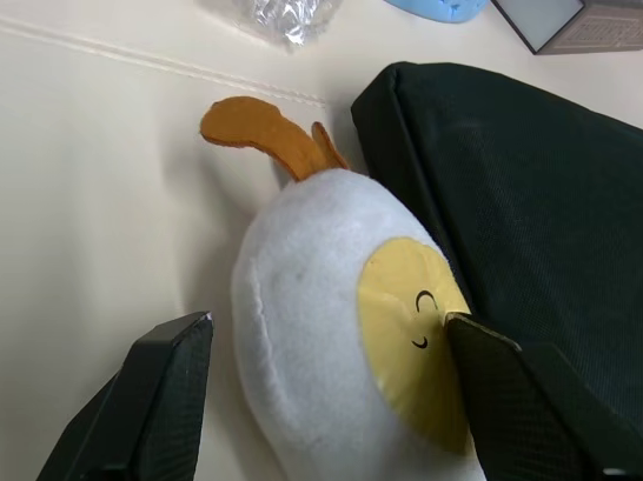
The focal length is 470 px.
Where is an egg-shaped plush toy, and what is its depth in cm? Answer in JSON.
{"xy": [346, 387], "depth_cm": 8.9}
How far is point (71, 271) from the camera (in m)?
0.109
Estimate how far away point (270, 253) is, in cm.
10.2
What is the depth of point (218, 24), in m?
0.182
